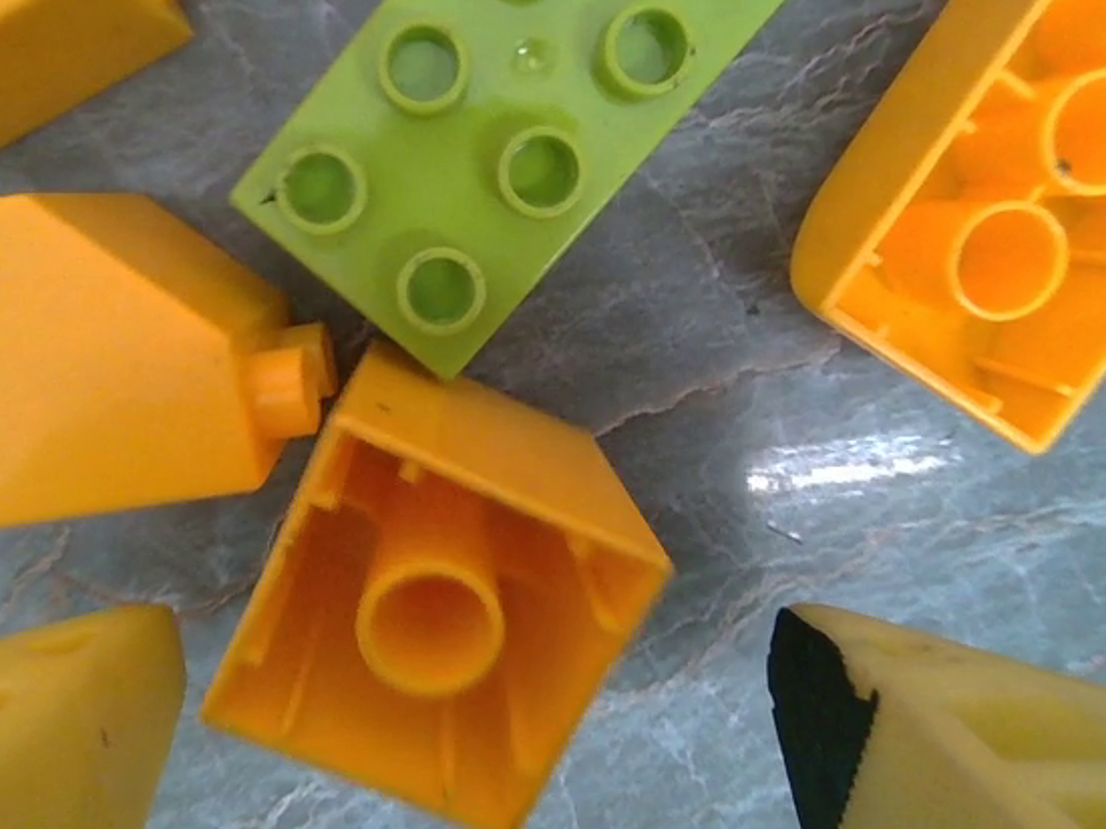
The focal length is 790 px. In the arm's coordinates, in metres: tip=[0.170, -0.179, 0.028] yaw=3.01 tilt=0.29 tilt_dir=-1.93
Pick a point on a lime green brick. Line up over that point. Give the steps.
Lime green brick: at (576, 7)
Where the gripper would land: (462, 649)
Offset right in the image ≈ 0.013 m
Offset up in the image ≈ 0.071 m
Image right, in the arm's axes = (cos(yaw), sin(yaw)) = (cos(3.01), sin(3.01)) = (-0.991, 0.131)
Image up, in the arm's axes = (-sin(yaw), cos(yaw)) = (-0.131, -0.991)
Move = offset right · image right + offset up · image up = 0.013 · (-0.991, 0.131) + 0.071 · (-0.131, -0.991) = (-0.022, -0.069) m
New position = tip + move = (0.170, -0.179) + (-0.022, -0.069) = (0.148, -0.248) m
Distance to move = √((-0.022)² + (-0.069)²) = 0.072 m
Lined up already (within 0.02 m)? 0.072 ≥ 0.02, so no
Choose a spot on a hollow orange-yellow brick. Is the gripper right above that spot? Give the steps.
Hollow orange-yellow brick: at (121, 369)
Where the gripper would land: (462, 649)
Offset right in the image ≈ -0.032 m
Offset up in the image ≈ 0.036 m
Image right, in the arm's axes = (cos(yaw), sin(yaw)) = (cos(3.01), sin(3.01)) = (-0.991, 0.131)
Image up, in the arm's axes = (-sin(yaw), cos(yaw)) = (-0.131, -0.991)
Move = offset right · image right + offset up · image up = -0.032 · (-0.991, 0.131) + 0.036 · (-0.131, -0.991) = (0.027, -0.040) m
New position = tip + move = (0.170, -0.179) + (0.027, -0.040) = (0.197, -0.219) m
Distance to move = √(0.027² + (-0.040)²) = 0.048 m
Lined up (within 0.02 m)? 0.048 ≥ 0.02, so no
